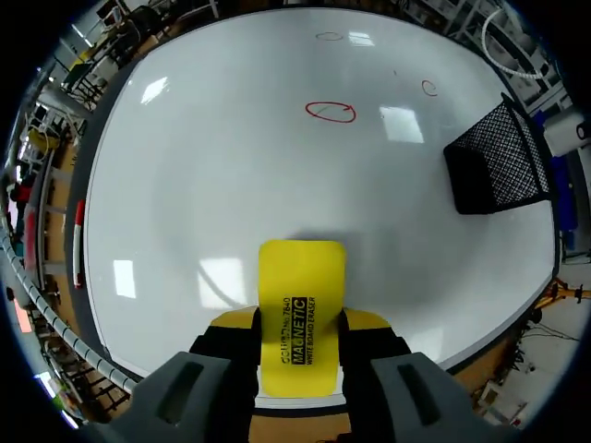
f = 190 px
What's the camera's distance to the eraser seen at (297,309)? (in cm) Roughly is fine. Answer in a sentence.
Its depth is about 10 centimeters.
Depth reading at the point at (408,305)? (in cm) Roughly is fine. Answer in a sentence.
The camera is 13 centimeters from the point at (408,305).
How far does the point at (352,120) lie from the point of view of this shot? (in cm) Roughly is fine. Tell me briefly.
About 15 centimeters from the camera.
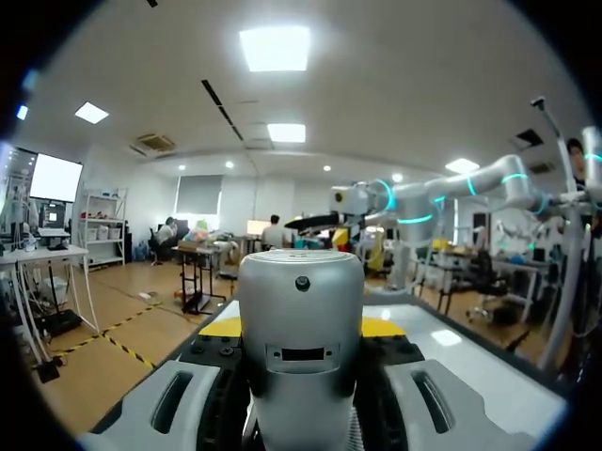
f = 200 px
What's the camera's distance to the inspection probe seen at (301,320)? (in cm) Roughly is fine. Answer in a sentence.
Its depth is about 7 centimeters.
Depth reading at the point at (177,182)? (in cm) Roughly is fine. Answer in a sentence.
The camera is 490 centimeters from the point at (177,182).
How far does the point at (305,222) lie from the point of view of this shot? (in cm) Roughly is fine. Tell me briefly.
About 49 centimeters from the camera.
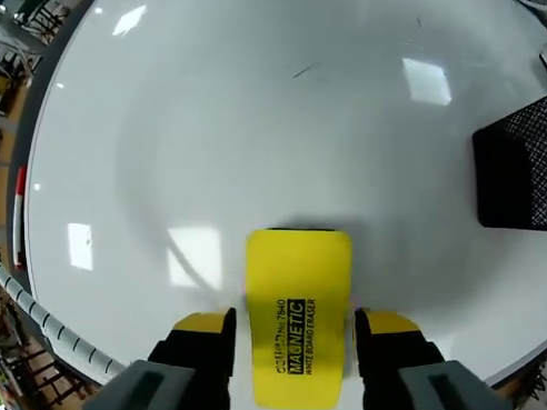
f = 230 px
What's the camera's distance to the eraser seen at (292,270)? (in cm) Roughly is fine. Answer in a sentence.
Its depth is about 9 centimeters.
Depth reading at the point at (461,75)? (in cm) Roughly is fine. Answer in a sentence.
The camera is 12 centimeters from the point at (461,75).
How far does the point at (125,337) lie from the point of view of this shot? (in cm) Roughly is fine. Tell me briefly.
About 14 centimeters from the camera.
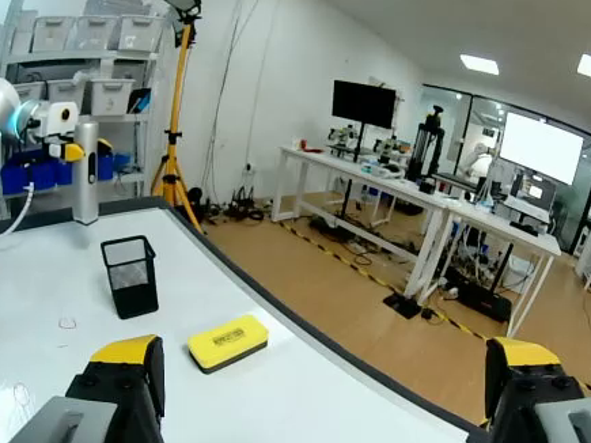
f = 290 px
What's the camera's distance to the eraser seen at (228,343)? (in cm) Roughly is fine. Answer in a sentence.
Its depth is about 34 centimeters.
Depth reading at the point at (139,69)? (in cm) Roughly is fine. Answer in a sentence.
The camera is 177 centimeters from the point at (139,69).
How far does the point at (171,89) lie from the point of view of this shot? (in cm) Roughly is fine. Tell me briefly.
About 216 centimeters from the camera.
